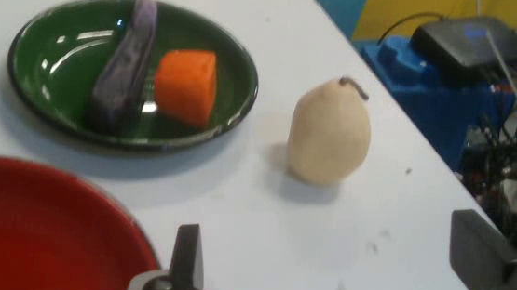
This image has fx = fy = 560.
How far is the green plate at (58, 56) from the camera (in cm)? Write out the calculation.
Real size ≈ 22.0 cm
Edge pixels: (9, 52), (255, 95)
Size in pixels = √((255 - 9)² + (95 - 52)²) = 250 px
Depth = focal length · real size / size in pixels = 560 · 22.0 / 250 = 49.3 cm
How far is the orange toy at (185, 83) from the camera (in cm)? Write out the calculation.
Real size ≈ 6.4 cm
Edge pixels: (185, 50), (185, 123)
Size in pixels = 123 - 50 = 73 px
Depth = focal length · real size / size in pixels = 560 · 6.4 / 73 = 49.1 cm
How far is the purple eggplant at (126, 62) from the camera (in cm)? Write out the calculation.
Real size ≈ 3.4 cm
Edge pixels: (112, 55), (146, 72)
Size in pixels = √((146 - 112)² + (72 - 55)²) = 38 px
Depth = focal length · real size / size in pixels = 560 · 3.4 / 38 = 50.1 cm
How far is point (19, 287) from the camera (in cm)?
36.5
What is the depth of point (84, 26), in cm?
57.8
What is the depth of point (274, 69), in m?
0.611
